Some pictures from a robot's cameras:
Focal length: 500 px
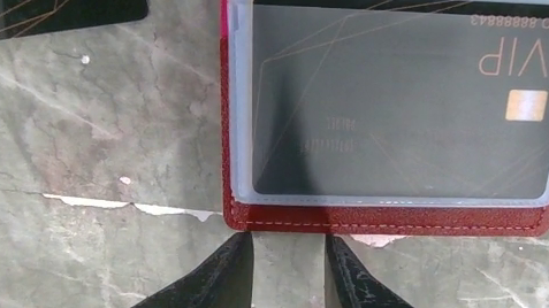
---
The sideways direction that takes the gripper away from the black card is left.
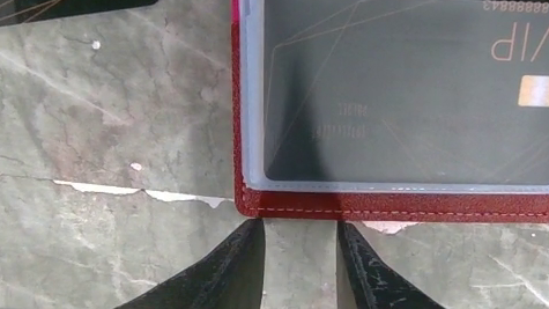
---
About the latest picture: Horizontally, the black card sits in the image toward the right.
